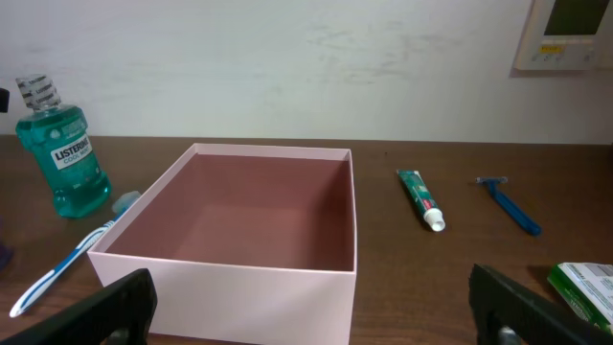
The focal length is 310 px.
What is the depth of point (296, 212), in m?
0.415
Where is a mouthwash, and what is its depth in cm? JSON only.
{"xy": [52, 134], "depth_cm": 36.0}
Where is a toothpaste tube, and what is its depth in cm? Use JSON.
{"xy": [424, 201], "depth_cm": 40.0}
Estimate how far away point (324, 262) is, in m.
0.338
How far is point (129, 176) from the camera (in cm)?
50.4
